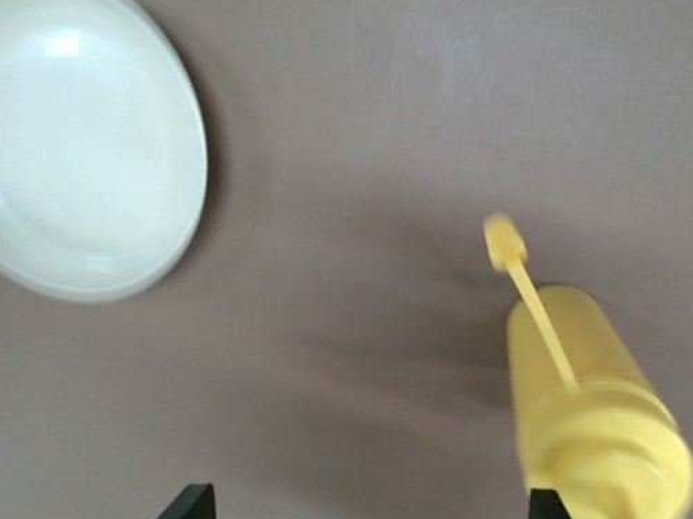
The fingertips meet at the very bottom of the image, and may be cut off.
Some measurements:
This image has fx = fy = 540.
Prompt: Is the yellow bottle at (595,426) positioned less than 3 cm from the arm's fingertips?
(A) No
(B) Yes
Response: (A)

